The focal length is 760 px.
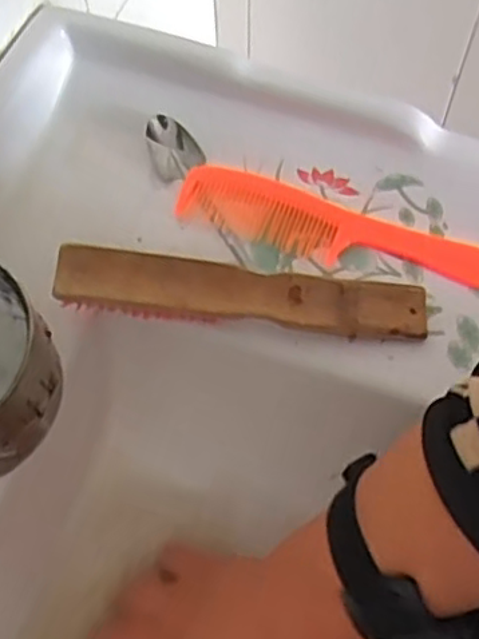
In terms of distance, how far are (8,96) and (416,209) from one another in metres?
0.270

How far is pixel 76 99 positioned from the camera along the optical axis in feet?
1.640

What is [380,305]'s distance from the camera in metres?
0.442

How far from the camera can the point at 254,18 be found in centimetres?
83.0

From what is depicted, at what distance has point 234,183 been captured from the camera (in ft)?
1.592

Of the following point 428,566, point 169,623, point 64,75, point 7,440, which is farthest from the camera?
point 64,75

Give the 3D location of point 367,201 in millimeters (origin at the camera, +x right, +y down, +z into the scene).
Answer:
(81, -75, 475)

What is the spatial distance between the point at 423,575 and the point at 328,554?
0.151 feet

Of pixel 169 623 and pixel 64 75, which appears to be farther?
pixel 64 75

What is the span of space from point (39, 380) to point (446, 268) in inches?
9.65

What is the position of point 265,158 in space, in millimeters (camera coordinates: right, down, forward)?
(17, -108, 502)

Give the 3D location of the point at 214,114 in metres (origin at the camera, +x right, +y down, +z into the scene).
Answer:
(-0.017, -0.137, 0.499)

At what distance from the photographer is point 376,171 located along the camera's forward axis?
0.481 meters

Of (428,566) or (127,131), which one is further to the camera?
(127,131)

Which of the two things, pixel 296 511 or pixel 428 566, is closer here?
pixel 428 566

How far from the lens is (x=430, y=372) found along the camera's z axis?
1.431ft

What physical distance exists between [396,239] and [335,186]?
0.179 feet

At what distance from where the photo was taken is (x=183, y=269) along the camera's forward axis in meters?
0.432

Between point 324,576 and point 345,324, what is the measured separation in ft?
0.449

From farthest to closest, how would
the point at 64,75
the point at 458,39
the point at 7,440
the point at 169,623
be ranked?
the point at 458,39
the point at 64,75
the point at 169,623
the point at 7,440

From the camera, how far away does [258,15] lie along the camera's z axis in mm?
828

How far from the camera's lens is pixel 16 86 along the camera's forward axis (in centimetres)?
48.3

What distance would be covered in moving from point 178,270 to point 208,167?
0.093 metres
